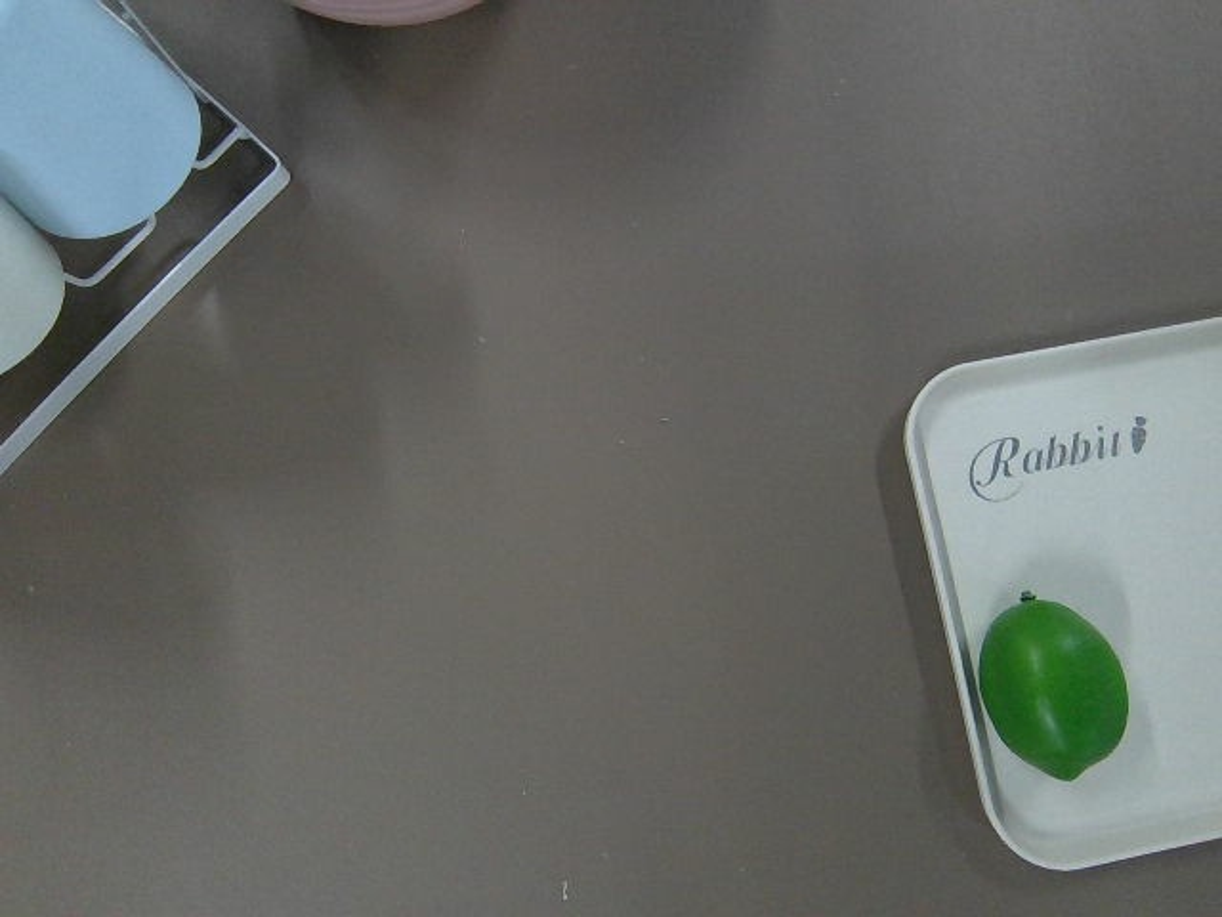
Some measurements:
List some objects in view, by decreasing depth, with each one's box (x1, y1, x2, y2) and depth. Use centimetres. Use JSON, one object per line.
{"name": "white tray", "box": [905, 319, 1222, 869], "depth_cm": 40.4}
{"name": "white wire rack", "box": [0, 0, 290, 474], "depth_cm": 39.9}
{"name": "green lime", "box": [980, 592, 1128, 781], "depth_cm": 35.1}
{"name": "white cup", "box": [0, 199, 65, 373], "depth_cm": 31.1}
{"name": "light blue cup", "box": [0, 0, 200, 239], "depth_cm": 30.0}

